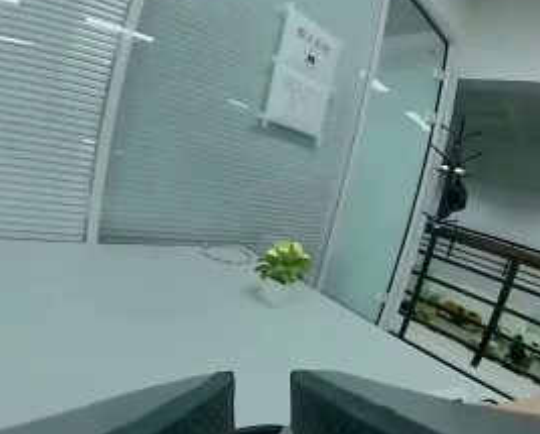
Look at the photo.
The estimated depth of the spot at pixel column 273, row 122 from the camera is 44.3 in.
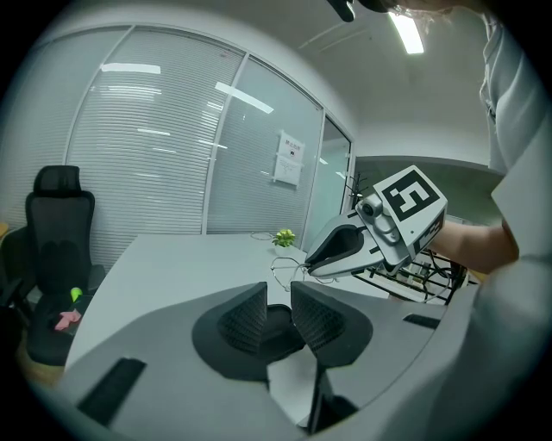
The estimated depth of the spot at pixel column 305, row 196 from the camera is 55.4 in.
